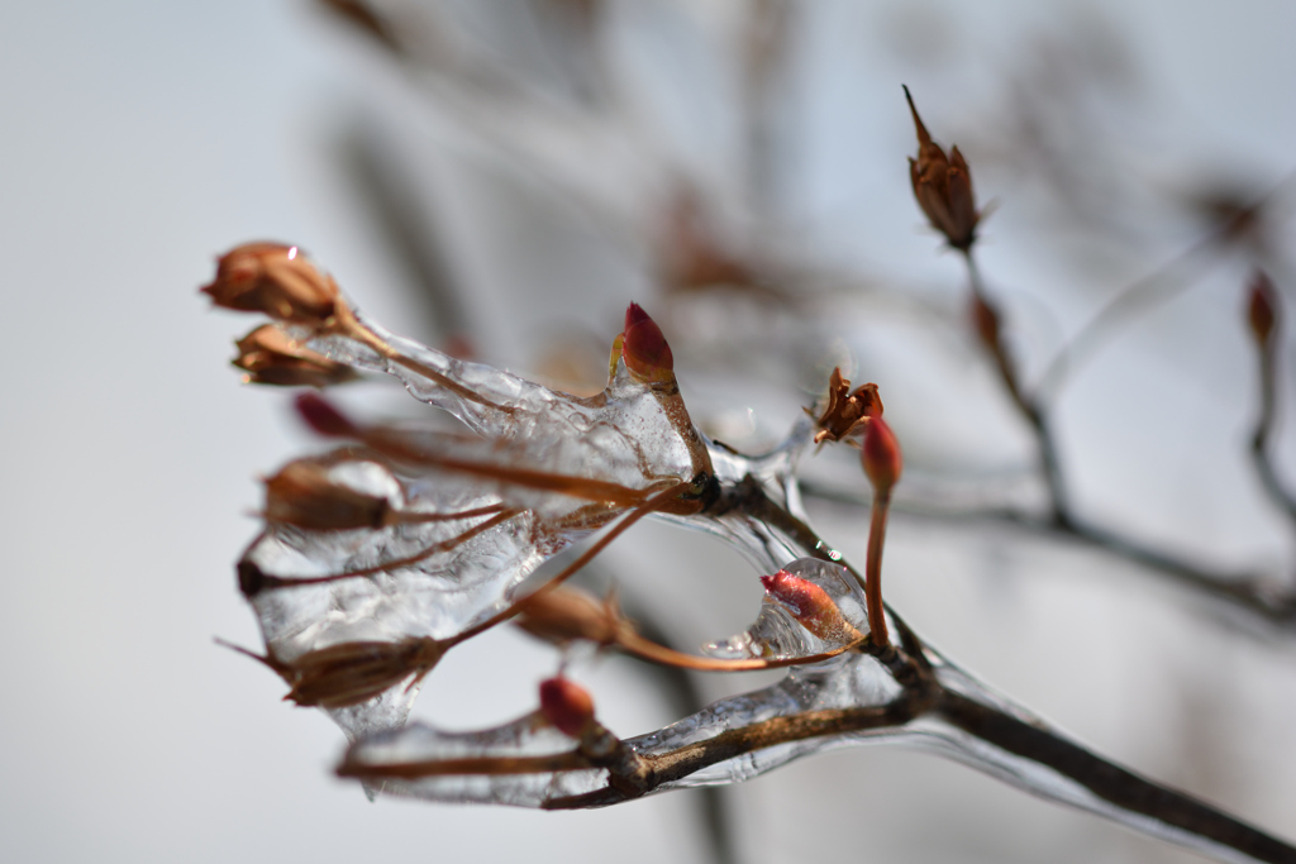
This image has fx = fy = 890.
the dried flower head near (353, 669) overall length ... 0.012 m.
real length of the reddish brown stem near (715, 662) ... 0.014 m.
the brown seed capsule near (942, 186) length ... 0.012 m.
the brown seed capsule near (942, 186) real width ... 0.004 m.
